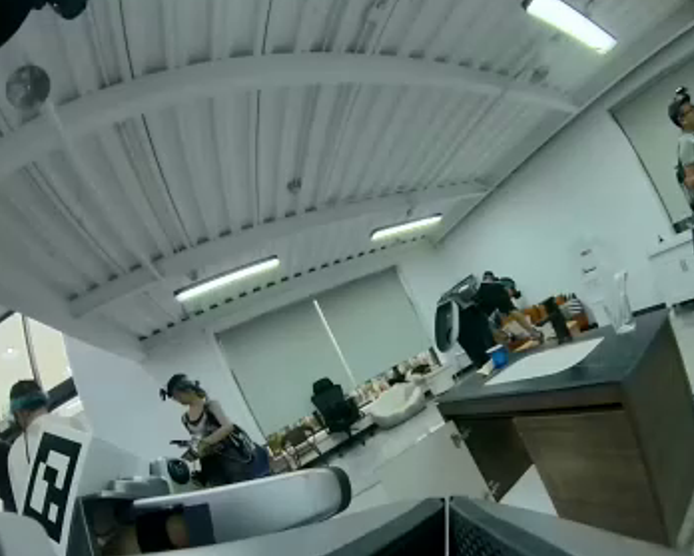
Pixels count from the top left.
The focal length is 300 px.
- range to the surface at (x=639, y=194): 255 cm.
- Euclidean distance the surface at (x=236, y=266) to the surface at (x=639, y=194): 505 cm.
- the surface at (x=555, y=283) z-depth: 382 cm.
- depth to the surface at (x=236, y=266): 403 cm.
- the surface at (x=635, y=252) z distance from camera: 267 cm.
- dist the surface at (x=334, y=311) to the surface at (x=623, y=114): 517 cm.
